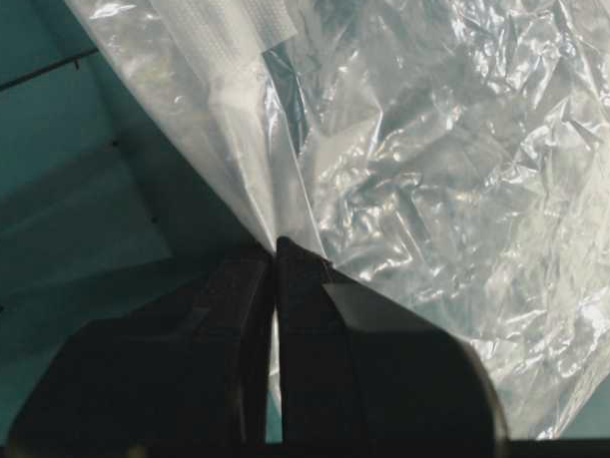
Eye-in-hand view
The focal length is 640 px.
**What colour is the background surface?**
Teal green

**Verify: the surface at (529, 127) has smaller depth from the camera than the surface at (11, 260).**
No

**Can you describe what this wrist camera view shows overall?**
A large sheet or bag of clear, wrinkled plastic fills much of the view and reflects the light. Dark gripper fingers reach in from the bottom edge. Behind them is a teal-green background with dark shadows.

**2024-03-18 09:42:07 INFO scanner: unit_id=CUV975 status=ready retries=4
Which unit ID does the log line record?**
The log line records unit ID CUV975.

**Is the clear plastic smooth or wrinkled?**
The clear plastic is wrinkled, with many shiny creases.

